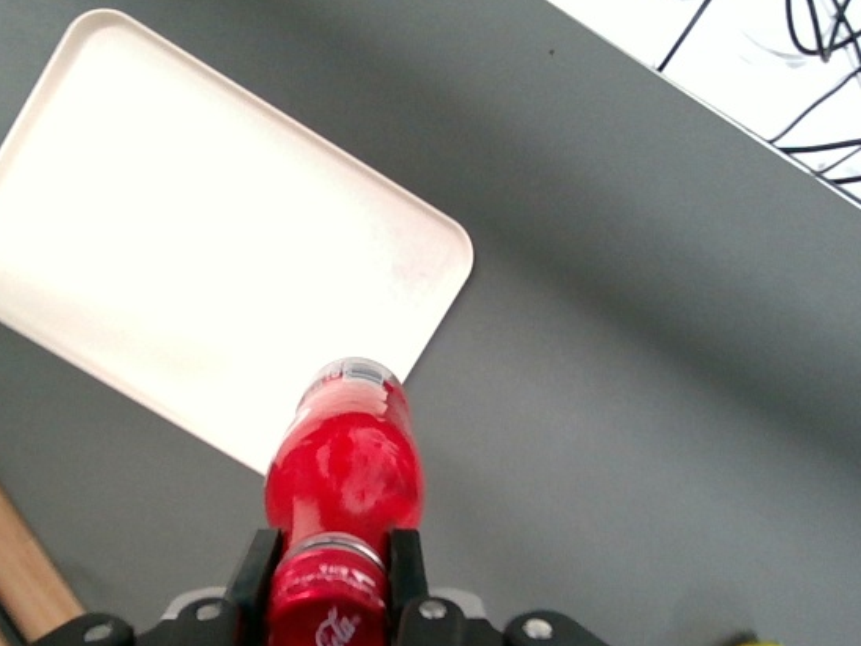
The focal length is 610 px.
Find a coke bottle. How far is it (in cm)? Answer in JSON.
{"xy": [340, 497], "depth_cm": 15.2}
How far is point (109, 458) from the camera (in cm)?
52.4
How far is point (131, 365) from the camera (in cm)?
51.7
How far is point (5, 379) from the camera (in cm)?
51.5
